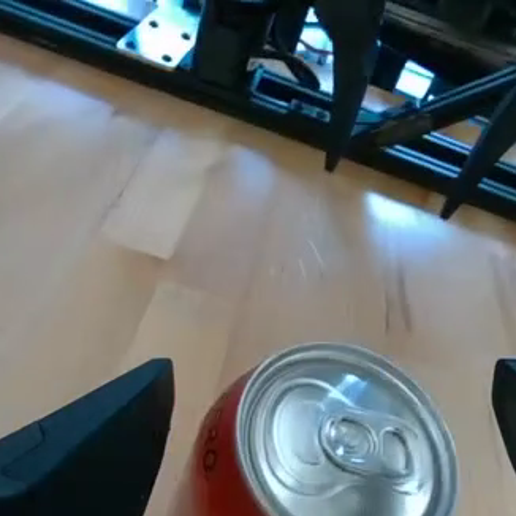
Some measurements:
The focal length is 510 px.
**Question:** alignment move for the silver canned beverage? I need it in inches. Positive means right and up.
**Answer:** -0.1, -0.9

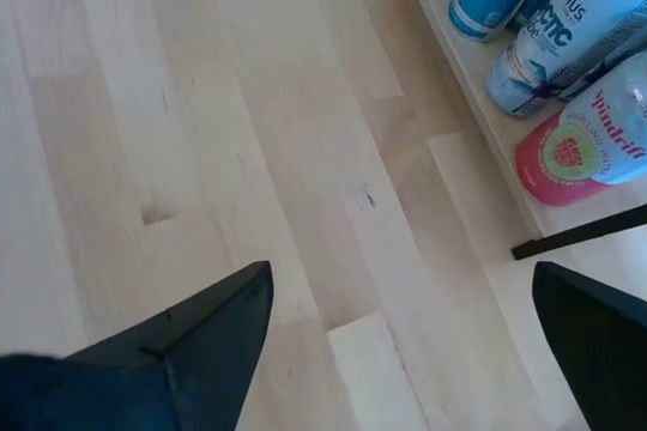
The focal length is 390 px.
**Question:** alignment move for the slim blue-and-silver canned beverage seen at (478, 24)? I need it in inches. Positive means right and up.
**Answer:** +3.1, +3.7

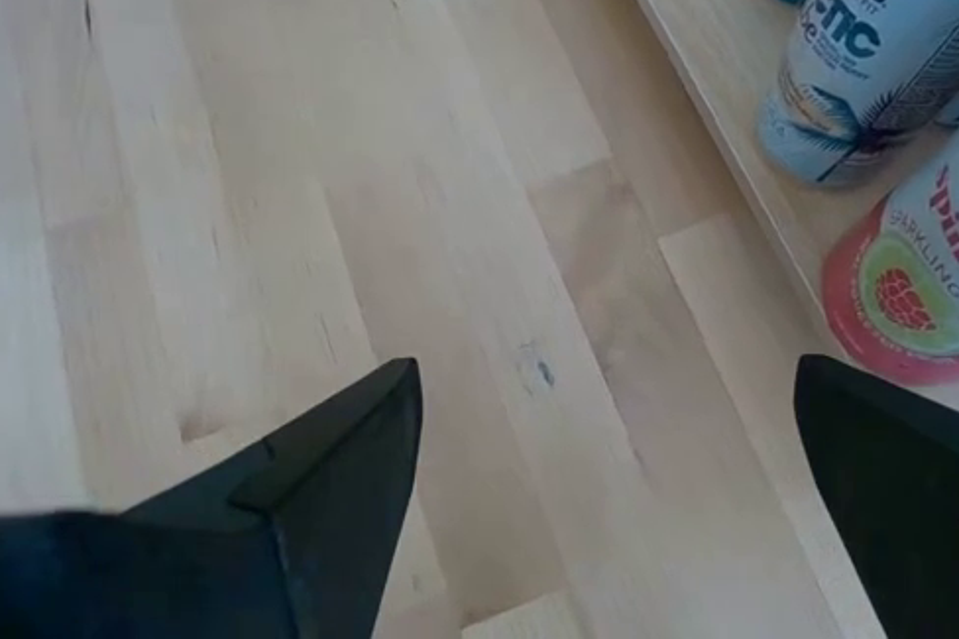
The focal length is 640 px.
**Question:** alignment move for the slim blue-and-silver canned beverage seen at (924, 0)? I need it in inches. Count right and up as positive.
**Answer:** +3.3, +2.7

